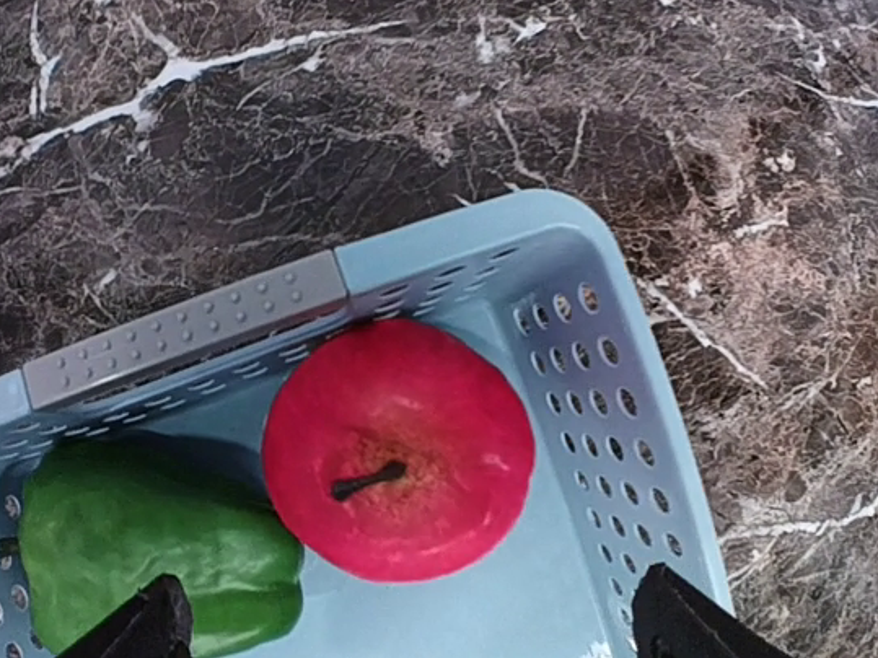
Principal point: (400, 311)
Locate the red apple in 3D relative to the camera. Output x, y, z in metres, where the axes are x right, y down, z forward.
(0.000, 0.031, 0.134)
